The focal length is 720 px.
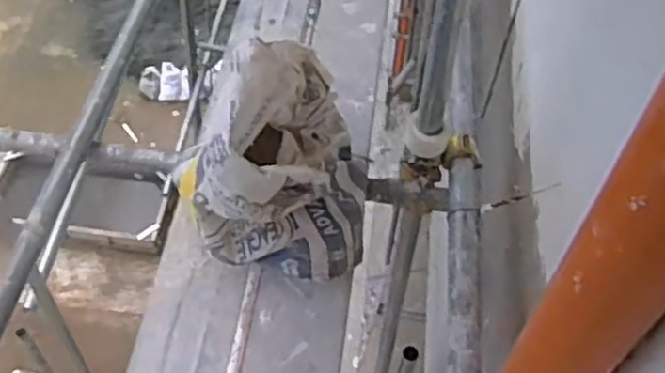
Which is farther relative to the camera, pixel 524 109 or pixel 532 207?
pixel 524 109

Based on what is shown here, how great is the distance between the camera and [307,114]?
1.14 meters

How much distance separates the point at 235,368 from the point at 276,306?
0.390 ft

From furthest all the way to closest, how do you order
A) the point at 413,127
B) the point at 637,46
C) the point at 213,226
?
the point at 413,127
the point at 637,46
the point at 213,226

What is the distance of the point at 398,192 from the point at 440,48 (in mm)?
353

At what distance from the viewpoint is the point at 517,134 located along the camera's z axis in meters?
1.66

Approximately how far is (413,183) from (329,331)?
42.0 centimetres

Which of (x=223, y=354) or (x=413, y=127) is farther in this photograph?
(x=413, y=127)

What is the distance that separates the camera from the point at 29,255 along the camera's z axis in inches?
46.38

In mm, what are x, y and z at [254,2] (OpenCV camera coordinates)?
(-173, -406, 1574)

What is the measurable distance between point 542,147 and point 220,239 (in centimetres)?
74.2

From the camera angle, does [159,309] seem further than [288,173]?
Yes

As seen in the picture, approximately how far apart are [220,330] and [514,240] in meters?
0.73

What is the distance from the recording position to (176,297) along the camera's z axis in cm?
114.6

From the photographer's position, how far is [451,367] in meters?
1.14

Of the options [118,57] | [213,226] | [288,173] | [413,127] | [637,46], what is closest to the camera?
[288,173]

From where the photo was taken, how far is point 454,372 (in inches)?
44.52

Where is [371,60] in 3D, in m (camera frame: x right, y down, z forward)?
(0.075, -0.252, 1.446)

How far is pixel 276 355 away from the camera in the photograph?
1088 millimetres

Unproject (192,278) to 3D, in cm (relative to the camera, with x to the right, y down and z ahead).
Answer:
(-23.1, 15.1, 117.6)

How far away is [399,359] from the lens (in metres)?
2.29

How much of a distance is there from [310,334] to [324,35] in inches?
26.71

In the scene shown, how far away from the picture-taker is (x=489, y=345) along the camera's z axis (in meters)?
1.70
